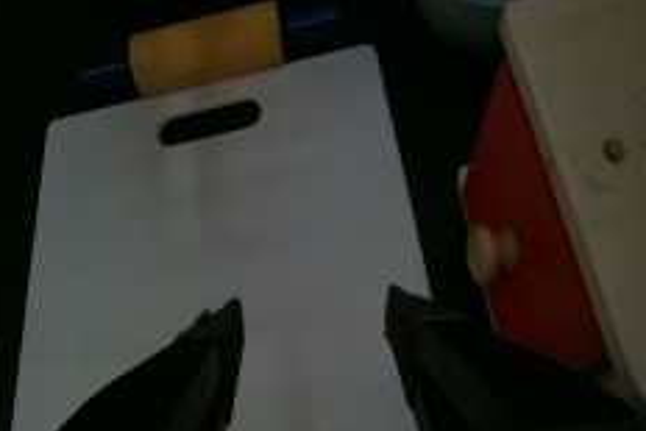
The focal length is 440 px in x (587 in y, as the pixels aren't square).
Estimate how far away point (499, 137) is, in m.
0.219
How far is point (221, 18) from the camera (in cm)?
31.6
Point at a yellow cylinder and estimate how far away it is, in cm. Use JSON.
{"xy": [243, 40], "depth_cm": 31.4}
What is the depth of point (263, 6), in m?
0.313
